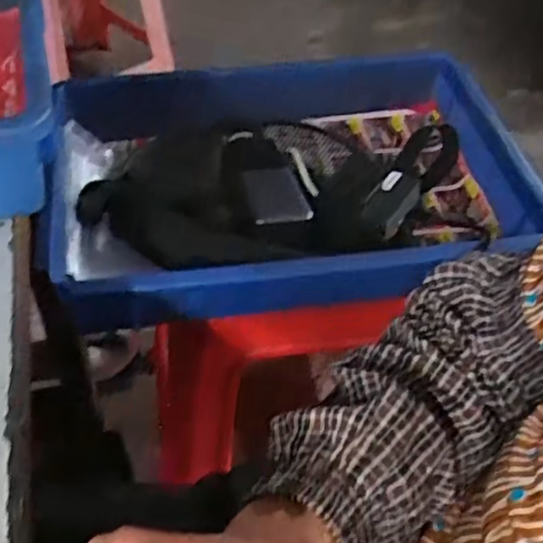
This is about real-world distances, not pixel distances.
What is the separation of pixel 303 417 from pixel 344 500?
0.166 feet

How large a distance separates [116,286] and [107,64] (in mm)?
1613

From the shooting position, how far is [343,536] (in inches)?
10.40

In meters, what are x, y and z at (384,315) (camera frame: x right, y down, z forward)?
(0.103, 0.040, 0.619)

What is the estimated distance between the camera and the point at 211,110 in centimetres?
73.8

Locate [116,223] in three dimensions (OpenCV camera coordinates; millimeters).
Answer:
(-145, -45, 626)

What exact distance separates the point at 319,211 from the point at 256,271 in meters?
0.104

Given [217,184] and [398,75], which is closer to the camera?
[217,184]

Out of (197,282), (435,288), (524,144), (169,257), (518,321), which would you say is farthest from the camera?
(524,144)

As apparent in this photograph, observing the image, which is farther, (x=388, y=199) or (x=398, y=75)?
(x=398, y=75)

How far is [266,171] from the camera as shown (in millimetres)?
623

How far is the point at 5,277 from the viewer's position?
384mm

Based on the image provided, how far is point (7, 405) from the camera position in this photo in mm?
327

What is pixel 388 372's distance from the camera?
0.358 meters

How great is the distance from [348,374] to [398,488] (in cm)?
6.6

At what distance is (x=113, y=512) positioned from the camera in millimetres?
431

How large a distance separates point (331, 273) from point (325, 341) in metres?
0.122

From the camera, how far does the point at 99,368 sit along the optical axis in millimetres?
1019

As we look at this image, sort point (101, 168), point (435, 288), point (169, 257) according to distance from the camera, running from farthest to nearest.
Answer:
point (101, 168), point (169, 257), point (435, 288)

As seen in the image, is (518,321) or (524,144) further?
(524,144)

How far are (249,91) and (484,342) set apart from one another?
1.517ft

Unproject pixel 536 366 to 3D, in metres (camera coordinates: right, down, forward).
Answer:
(0.129, 0.046, 0.333)

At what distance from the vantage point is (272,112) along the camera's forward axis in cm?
77.6
